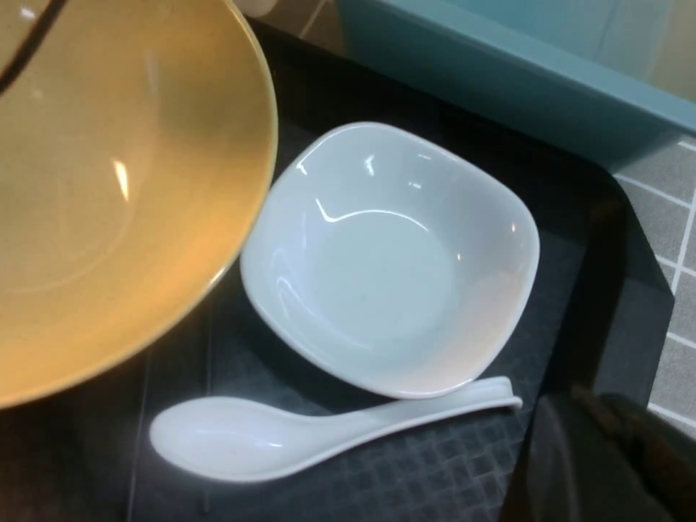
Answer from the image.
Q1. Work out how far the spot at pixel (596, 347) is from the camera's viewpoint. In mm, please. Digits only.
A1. 300

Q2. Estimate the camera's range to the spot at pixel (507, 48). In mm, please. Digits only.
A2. 282

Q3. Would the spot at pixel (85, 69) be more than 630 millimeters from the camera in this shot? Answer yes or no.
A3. no

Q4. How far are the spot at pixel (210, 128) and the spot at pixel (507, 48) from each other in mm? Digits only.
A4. 130

